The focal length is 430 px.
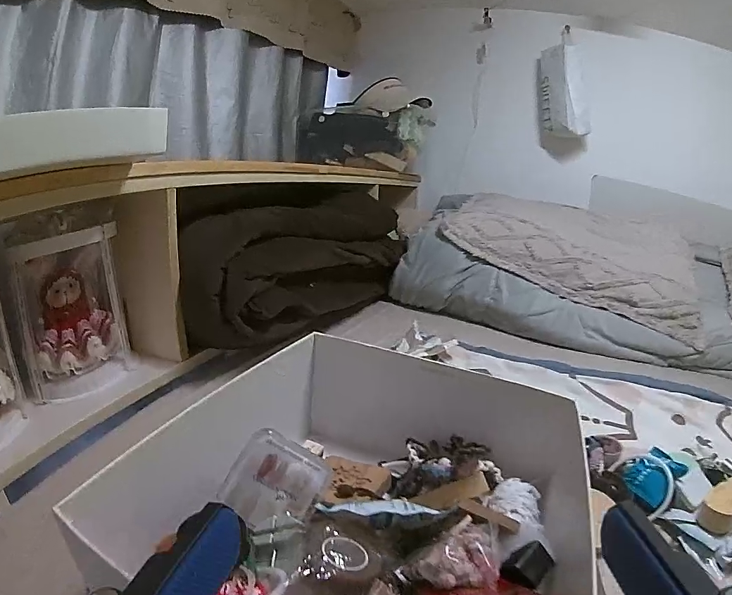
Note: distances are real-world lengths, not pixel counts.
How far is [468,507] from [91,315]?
1.776 ft

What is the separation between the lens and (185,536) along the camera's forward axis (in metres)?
0.083

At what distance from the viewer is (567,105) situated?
3.560 ft

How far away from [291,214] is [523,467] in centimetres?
50.4

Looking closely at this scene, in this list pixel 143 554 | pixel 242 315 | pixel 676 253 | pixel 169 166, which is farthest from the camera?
pixel 676 253

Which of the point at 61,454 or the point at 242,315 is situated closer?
the point at 61,454

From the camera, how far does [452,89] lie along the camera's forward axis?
1.317 m

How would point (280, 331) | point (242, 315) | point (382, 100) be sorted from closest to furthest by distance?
1. point (242, 315)
2. point (280, 331)
3. point (382, 100)

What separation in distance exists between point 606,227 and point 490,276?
43.2 centimetres

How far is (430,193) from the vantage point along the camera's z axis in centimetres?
142.4

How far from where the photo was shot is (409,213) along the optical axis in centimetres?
114.8

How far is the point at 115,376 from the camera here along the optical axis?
20.70 inches

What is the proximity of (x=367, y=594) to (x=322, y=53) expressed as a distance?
1.442m

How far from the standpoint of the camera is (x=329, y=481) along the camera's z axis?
30.9 centimetres

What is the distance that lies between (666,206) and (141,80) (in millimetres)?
1435

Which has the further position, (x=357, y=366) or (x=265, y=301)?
(x=265, y=301)

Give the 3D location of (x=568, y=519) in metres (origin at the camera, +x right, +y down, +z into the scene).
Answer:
(0.134, 0.144, 0.238)

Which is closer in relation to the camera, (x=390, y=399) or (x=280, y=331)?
(x=390, y=399)

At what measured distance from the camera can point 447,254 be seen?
3.170 feet

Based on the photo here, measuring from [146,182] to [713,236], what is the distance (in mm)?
1455

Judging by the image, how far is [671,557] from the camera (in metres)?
0.060

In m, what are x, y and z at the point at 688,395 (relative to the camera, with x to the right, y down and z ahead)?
(0.515, 0.134, 0.543)

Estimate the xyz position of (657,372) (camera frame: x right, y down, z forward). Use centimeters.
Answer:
(61.2, 13.4, 75.4)
